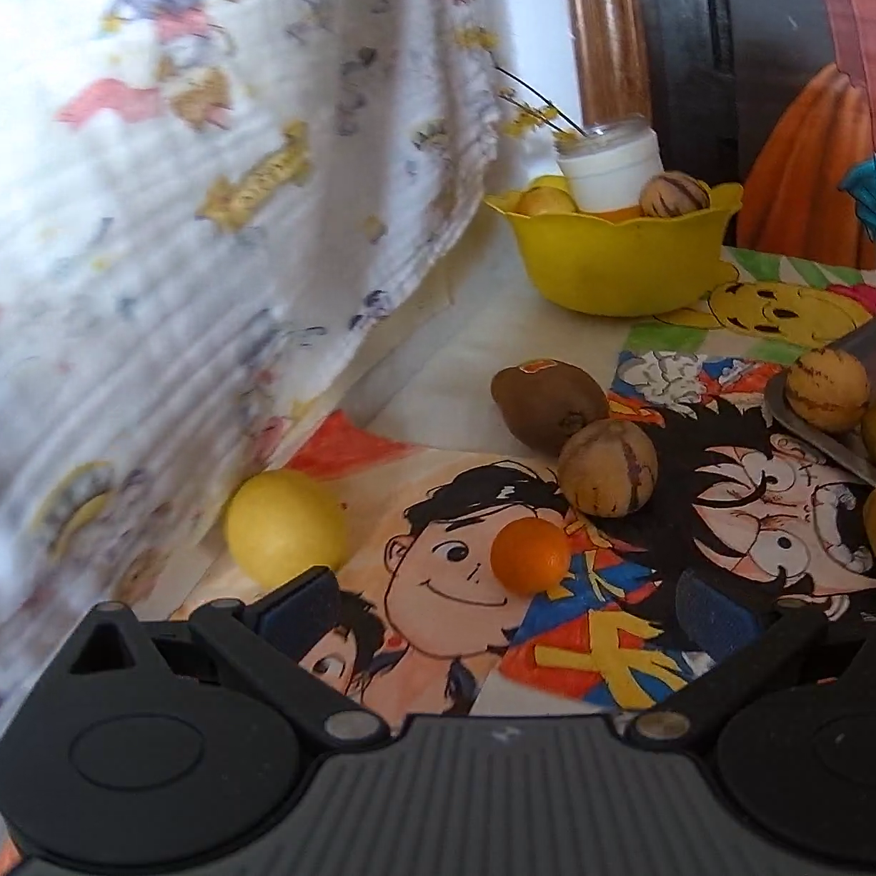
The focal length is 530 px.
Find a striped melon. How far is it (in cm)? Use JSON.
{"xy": [609, 468], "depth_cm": 23.2}
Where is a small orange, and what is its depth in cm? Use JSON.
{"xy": [530, 557], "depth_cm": 20.9}
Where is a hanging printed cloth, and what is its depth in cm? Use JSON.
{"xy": [146, 232], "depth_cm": 13.4}
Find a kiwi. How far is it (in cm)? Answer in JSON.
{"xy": [550, 407], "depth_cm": 26.9}
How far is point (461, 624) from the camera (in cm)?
21.2
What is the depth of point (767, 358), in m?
0.347
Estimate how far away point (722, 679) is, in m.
0.068
